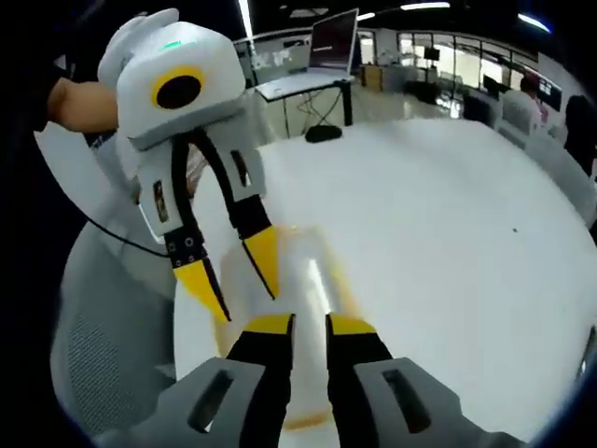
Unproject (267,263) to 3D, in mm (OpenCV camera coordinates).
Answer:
(-24, 23, 120)

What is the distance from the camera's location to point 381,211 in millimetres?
286

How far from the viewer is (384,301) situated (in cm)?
19.7

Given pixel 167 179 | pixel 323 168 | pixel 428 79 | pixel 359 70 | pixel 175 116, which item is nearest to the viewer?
pixel 175 116

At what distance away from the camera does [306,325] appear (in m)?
0.195

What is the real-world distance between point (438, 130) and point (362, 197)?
465mm

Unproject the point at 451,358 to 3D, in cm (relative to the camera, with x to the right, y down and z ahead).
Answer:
(15.7, 14.1, 13.2)

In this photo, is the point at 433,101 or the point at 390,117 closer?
the point at 390,117

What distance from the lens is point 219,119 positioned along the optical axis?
0.104m

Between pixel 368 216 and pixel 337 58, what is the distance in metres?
0.529

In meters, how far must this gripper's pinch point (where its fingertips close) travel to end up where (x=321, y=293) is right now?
0.093

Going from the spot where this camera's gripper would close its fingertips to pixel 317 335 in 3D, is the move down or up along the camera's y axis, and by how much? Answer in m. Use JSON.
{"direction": "down", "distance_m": 0.059}

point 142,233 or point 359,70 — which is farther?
point 359,70

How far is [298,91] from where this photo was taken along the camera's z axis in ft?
1.447

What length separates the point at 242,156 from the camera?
0.115m

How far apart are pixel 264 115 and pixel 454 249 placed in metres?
2.082

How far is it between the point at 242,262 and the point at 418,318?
23.4 cm

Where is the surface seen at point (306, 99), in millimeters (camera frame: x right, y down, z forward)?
(1, -602, 791)

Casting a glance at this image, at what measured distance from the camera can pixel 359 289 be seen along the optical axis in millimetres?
213

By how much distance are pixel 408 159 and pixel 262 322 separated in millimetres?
421

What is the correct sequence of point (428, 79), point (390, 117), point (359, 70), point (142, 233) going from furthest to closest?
point (359, 70)
point (428, 79)
point (390, 117)
point (142, 233)

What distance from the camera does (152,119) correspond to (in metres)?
0.066

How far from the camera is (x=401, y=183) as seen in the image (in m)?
0.321

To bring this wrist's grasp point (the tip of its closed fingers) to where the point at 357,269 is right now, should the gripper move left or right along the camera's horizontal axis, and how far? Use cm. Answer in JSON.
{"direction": "right", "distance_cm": 5.1}

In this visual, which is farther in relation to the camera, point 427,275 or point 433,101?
point 433,101

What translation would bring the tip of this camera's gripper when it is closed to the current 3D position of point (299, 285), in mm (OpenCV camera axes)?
(-19, 14, 102)

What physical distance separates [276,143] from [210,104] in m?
0.461
